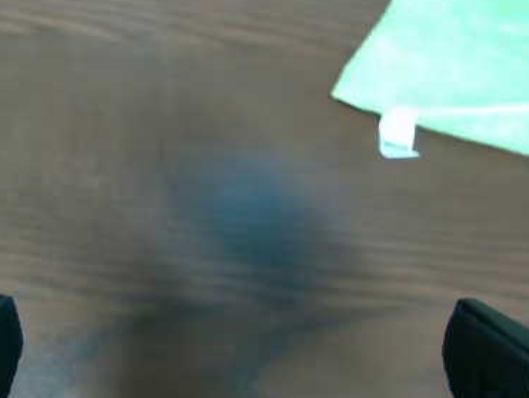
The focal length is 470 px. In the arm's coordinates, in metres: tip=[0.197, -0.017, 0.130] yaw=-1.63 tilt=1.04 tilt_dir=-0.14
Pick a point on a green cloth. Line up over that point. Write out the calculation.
Green cloth: pixel (505, 47)
Where the gripper would land: (184, 396)
Gap right in the image ≈ 0.242 m
Gap up in the image ≈ 0.254 m
Image right, in the arm's axes = (cos(yaw), sin(yaw)) = (cos(-1.63), sin(-1.63)) = (-0.059, -0.998)
Image up, in the arm's axes = (-sin(yaw), cos(yaw)) = (0.998, -0.059)
Move = gap right · image right + gap up · image up = 0.242 · (-0.059, -0.998) + 0.254 · (0.998, -0.059) = (0.239, -0.257) m
Goal = tip + move = (0.197, -0.017) + (0.239, -0.257) = (0.436, -0.274) m
Distance to move = √(0.239² + (-0.257)²) = 0.351 m
Lined up before moving (within 0.02 m)? 0.351 ≥ 0.02, so no
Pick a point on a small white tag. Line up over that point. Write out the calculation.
Small white tag: pixel (401, 118)
Where the gripper would land: (184, 396)
Gap right in the image ≈ 0.139 m
Gap up in the image ≈ 0.174 m
Image right, in the arm's axes = (cos(yaw), sin(yaw)) = (cos(-1.63), sin(-1.63)) = (-0.059, -0.998)
Image up, in the arm's axes = (-sin(yaw), cos(yaw)) = (0.998, -0.059)
Move = gap right · image right + gap up · image up = 0.139 · (-0.059, -0.998) + 0.174 · (0.998, -0.059) = (0.165, -0.149) m
Goal = tip + move = (0.197, -0.017) + (0.165, -0.149) = (0.362, -0.166) m
Distance to move = √(0.165² + (-0.149)²) = 0.222 m
Lined up before moving (within 0.02 m)? 0.222 ≥ 0.02, so no
